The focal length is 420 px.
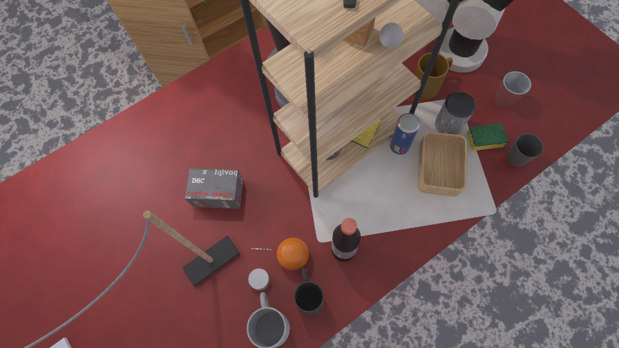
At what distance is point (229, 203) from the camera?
40.75 inches

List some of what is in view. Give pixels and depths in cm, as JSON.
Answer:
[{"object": "can", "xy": [454, 113], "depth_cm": 103.2}, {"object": "mug", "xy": [267, 326], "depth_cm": 96.5}, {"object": "cylinder", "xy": [259, 279], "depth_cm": 98.2}]

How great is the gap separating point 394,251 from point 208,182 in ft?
1.580

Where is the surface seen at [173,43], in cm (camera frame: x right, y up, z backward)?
(-57.8, 55.5, -178.9)

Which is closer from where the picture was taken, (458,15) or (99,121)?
(458,15)

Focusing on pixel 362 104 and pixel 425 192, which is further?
pixel 425 192

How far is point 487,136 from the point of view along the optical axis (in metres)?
1.092

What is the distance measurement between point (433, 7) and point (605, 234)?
1.454m

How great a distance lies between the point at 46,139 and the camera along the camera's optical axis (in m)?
2.122

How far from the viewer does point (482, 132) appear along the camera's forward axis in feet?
3.597

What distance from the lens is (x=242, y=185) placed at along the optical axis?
1.092m

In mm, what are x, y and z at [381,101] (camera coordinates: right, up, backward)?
(160, 163, -944)

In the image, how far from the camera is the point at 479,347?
1711 mm

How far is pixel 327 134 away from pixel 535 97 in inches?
25.56

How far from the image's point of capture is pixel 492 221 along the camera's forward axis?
189.9cm

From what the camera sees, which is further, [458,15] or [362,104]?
[458,15]

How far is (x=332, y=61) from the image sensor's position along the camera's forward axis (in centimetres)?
76.5

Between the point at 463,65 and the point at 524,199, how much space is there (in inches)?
40.54
